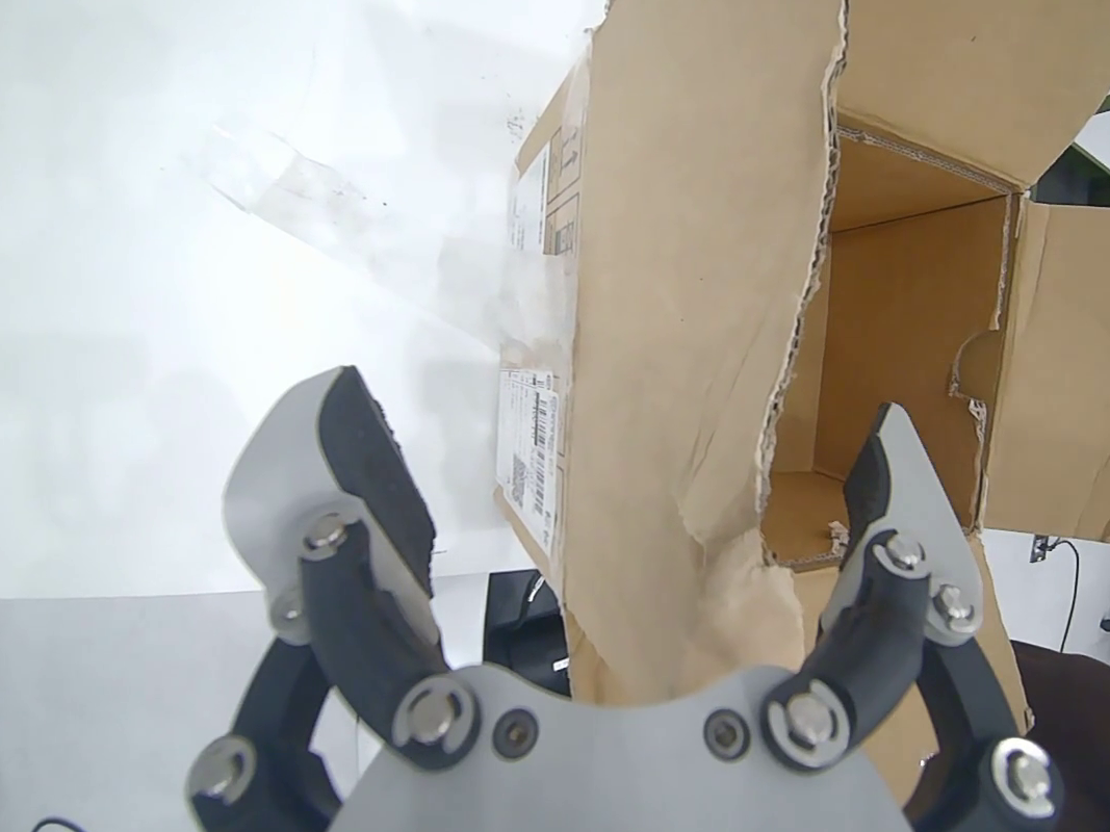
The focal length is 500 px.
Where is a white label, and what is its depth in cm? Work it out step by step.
Location: (526, 411)
Edge pixels: (525, 526), (529, 371)
Size in pixels = sqrt((529 - 525)**2 + (526 - 371)**2) = 155 px
True size ~ 8.1 cm
Depth = focal length * true size / size in pixels = 500 * 8.1 / 155 = 26.1 cm
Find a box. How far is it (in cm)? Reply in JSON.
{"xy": [772, 219], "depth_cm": 9.6}
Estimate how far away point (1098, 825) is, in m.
0.564
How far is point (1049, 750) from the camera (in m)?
0.679
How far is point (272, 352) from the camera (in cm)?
28.5
